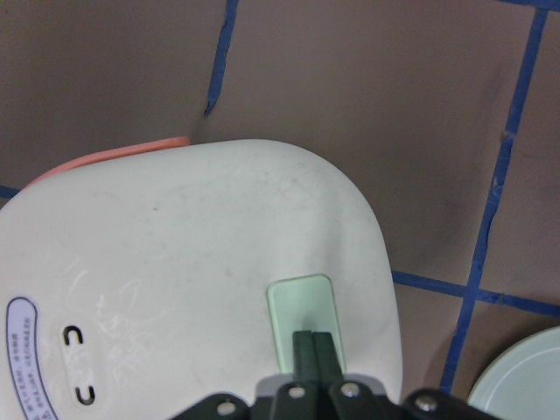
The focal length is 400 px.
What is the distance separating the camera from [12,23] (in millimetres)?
345

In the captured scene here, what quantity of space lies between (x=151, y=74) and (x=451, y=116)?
0.25 meters

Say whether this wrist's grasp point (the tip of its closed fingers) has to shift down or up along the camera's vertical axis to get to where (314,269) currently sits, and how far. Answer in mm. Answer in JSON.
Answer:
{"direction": "up", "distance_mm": 36}

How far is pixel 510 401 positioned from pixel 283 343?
27.6 cm

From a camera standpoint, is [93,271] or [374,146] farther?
[374,146]

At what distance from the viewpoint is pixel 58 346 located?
0.541 ft

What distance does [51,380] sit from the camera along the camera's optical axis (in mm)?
166

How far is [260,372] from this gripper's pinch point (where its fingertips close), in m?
0.02

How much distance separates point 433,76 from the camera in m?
0.33

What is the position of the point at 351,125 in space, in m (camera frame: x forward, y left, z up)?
(0.336, -0.055, 0.068)

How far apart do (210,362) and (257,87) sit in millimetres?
240

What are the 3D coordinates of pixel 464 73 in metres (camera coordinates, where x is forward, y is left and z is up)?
(0.327, -0.145, 0.109)

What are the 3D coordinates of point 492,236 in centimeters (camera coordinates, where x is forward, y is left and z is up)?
(33.6, -17.2, -2.4)

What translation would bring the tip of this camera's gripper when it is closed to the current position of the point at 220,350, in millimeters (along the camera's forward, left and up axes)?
(2, 37, 3)

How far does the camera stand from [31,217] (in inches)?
6.55

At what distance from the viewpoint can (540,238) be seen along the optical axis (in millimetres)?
334

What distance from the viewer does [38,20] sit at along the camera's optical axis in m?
0.34

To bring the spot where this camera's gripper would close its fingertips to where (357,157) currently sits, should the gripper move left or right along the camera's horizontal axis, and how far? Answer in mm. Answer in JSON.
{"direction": "right", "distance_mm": 49}

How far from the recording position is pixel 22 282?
0.540 feet

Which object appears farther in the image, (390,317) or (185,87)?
(185,87)

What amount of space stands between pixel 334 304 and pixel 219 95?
23.6cm

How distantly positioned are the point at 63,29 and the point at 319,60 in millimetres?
220

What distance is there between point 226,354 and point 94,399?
0.193 ft

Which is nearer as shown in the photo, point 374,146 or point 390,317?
point 390,317

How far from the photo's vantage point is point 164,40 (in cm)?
33.9
